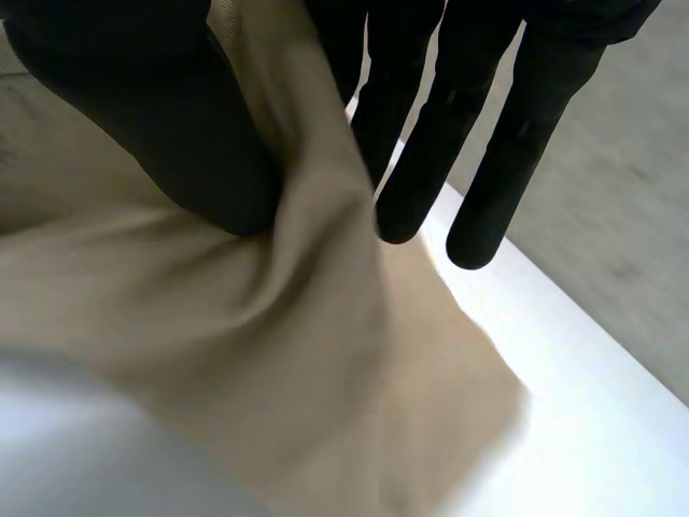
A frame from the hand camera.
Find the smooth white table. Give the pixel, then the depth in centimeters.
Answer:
(581, 432), 36 centimeters
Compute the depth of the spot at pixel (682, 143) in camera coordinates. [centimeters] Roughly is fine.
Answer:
49 centimeters
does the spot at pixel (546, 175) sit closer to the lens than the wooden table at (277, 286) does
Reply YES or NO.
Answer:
not found
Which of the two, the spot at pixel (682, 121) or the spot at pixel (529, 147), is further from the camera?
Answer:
the spot at pixel (682, 121)
